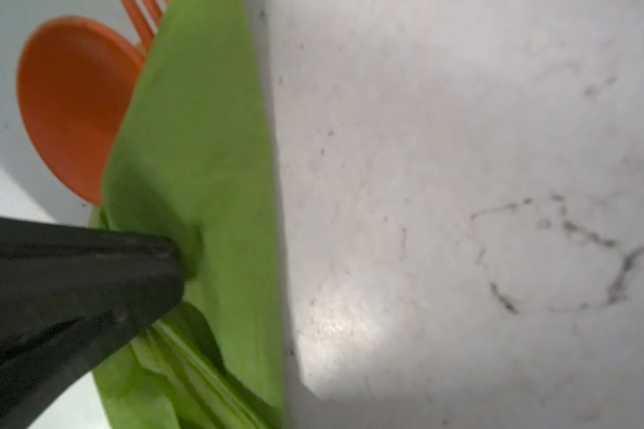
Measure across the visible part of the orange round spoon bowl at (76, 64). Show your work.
True size ≈ 4.0 cm
Edge pixels: (48, 168), (94, 20)
Size in pixels = √((94 - 48)² + (168 - 20)²) = 155 px
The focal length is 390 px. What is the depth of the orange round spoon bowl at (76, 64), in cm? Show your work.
Depth = focal length · true size / size in pixels = 390 · 4.0 / 155 = 10.1 cm
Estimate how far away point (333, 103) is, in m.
0.082
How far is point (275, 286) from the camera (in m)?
0.093
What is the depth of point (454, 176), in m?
0.073
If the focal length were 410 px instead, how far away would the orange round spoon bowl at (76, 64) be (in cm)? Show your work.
Depth = focal length · true size / size in pixels = 410 · 4.0 / 155 = 10.6 cm
